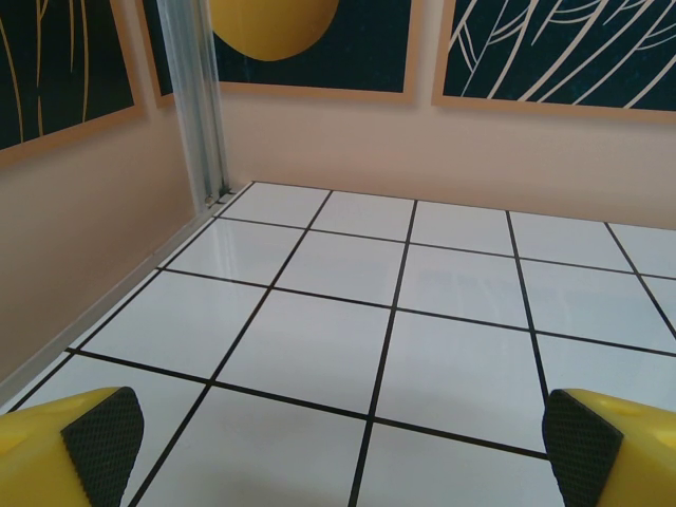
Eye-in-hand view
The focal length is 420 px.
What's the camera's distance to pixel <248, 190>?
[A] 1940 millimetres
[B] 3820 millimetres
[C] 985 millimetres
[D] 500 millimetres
[D] 500 millimetres
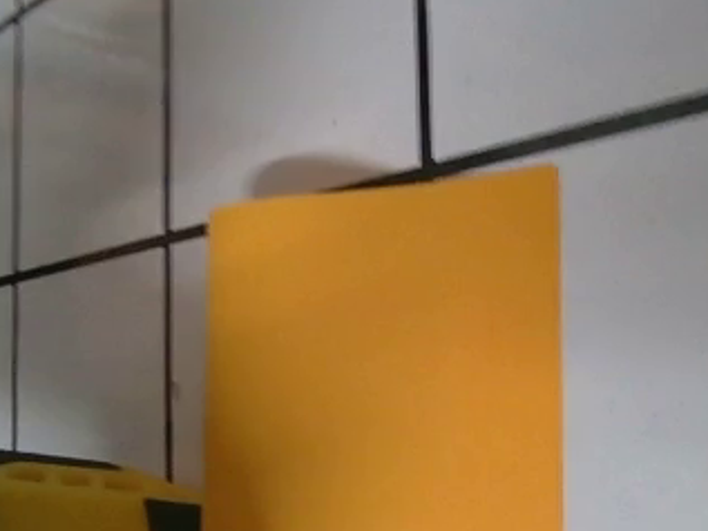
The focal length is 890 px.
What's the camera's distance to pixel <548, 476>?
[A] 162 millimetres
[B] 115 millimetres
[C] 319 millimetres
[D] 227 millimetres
[A] 162 millimetres
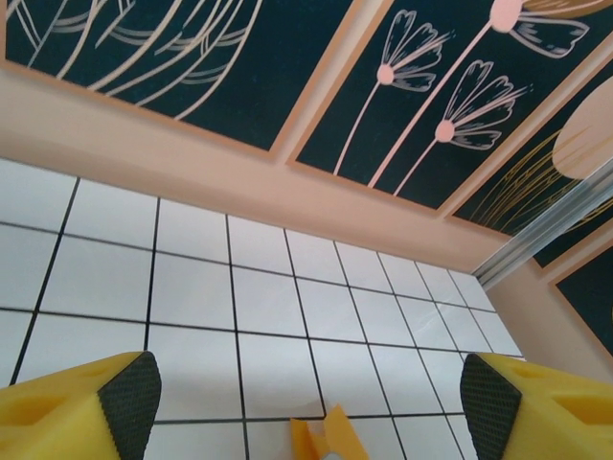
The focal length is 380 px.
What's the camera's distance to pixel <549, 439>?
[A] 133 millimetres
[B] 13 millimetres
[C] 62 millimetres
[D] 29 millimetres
[C] 62 millimetres
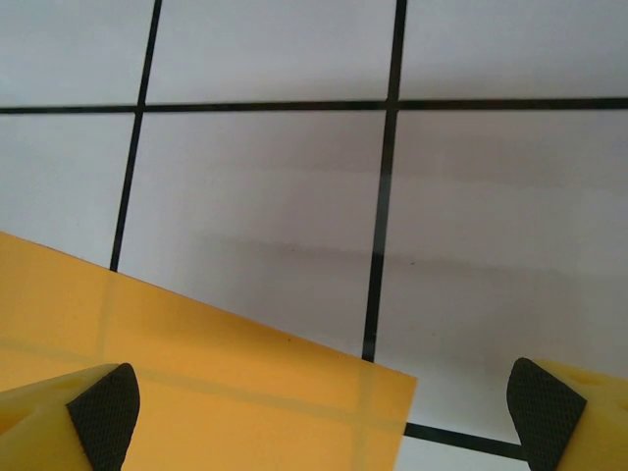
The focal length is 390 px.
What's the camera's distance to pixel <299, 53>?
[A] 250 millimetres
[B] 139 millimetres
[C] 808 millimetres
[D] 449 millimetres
[B] 139 millimetres
